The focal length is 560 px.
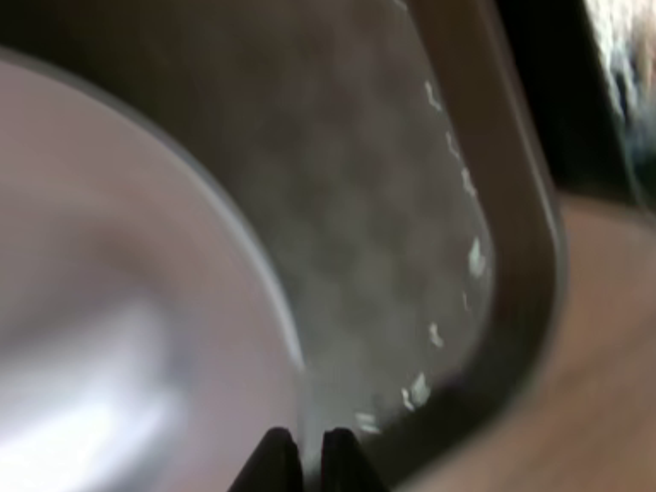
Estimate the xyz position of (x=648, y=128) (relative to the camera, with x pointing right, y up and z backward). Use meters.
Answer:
(0.104, 0.038, -0.186)

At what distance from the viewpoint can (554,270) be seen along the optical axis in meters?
0.17

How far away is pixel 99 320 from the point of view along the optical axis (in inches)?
4.74

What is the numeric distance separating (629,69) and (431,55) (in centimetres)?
7.4

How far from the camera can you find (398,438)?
0.16 meters

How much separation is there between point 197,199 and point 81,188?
25 mm

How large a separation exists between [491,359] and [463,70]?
8.2 cm

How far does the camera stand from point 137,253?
12.2 centimetres

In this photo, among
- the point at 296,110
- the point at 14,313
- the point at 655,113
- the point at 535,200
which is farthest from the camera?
the point at 655,113

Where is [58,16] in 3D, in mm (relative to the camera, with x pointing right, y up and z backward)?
(-56, 48, -114)

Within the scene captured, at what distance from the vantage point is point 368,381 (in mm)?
153

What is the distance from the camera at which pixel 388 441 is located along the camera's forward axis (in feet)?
0.51

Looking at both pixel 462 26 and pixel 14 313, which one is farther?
pixel 462 26

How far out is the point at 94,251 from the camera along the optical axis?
11.8 centimetres

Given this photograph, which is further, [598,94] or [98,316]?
[598,94]

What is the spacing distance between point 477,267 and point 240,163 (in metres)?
0.08

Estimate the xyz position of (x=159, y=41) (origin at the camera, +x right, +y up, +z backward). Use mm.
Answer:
(-38, 46, -123)

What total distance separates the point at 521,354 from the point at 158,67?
12.7cm

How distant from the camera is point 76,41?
4.55 inches

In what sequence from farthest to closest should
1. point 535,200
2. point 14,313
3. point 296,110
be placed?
point 535,200
point 296,110
point 14,313

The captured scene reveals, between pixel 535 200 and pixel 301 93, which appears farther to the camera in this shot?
pixel 535 200

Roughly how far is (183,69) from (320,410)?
0.301ft

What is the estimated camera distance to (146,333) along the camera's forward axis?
0.12 meters
